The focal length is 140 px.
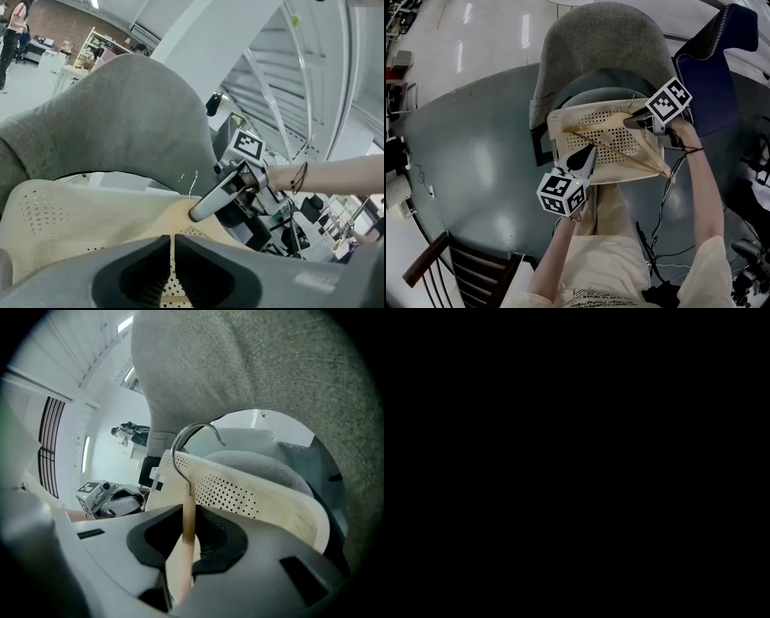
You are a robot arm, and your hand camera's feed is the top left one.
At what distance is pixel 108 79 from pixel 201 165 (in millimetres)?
288

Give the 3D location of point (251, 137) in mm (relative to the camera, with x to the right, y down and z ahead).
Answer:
(117, -34, 264)

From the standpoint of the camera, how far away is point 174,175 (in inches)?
14.63

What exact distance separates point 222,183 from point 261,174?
7.0 cm

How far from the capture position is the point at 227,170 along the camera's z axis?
0.850 ft

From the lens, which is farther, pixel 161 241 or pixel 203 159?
pixel 203 159

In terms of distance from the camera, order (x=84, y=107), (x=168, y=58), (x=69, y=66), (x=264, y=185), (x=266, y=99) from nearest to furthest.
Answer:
(x=84, y=107) → (x=264, y=185) → (x=168, y=58) → (x=266, y=99) → (x=69, y=66)

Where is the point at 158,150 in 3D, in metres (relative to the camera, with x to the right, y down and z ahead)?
(-0.085, -0.009, 0.334)

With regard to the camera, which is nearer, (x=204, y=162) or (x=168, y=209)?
(x=168, y=209)

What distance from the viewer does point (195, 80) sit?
1.422ft

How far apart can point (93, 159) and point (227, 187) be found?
0.25 meters

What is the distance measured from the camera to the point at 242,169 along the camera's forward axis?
235mm

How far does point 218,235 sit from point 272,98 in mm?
925

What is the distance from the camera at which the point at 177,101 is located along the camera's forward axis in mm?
318

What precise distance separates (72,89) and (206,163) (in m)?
0.33

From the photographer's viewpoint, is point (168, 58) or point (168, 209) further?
point (168, 58)

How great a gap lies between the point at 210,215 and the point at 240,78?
0.95m

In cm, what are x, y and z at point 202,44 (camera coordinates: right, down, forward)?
(4.0, -34.0, 37.4)

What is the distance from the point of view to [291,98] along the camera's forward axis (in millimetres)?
1303

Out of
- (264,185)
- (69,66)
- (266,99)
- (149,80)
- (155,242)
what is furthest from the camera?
(69,66)

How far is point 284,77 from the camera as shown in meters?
1.11

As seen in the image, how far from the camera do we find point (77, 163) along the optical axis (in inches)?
7.63

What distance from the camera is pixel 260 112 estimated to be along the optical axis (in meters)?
1.18
